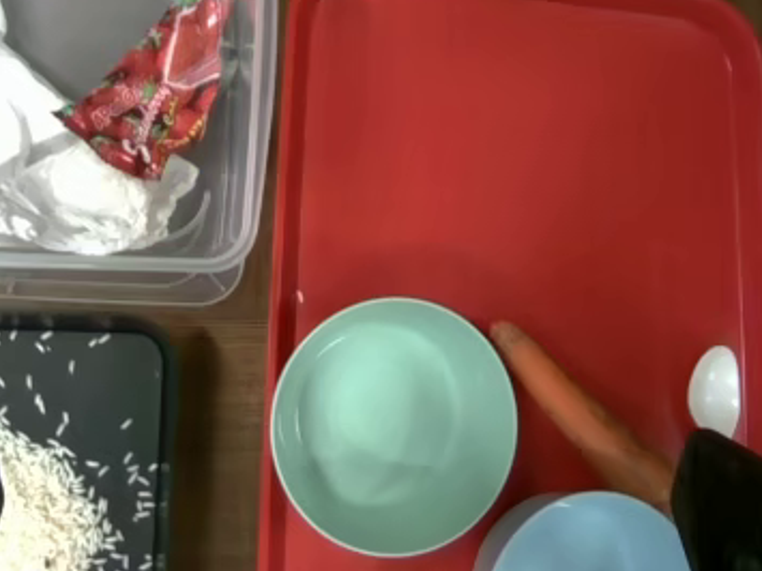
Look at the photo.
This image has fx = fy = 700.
Operator: Which vertical edge of the picture, left or right, is furthest from the white tissue?
Robot: Right
Operator: Suppose the red wrapper gets bumped rightward in the photo. Does that move it toward the centre?
Robot: Yes
